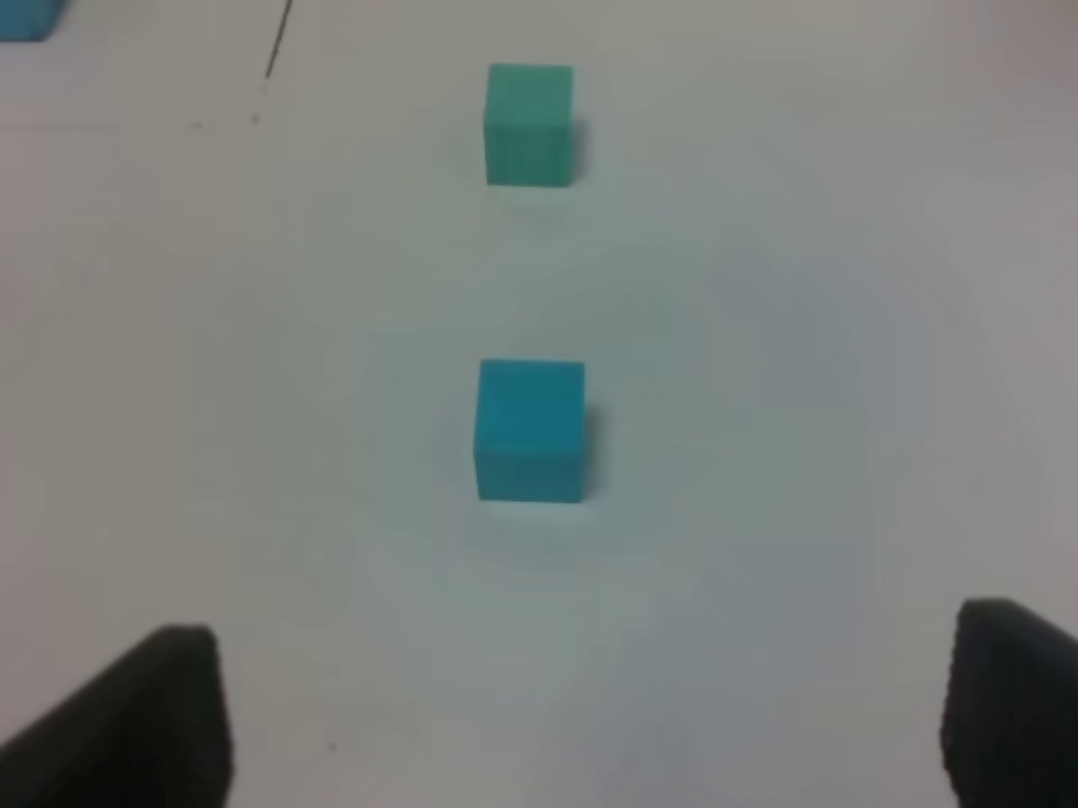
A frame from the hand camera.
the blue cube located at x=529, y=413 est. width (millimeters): 39
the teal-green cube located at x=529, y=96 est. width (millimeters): 40
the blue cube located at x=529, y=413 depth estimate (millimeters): 379
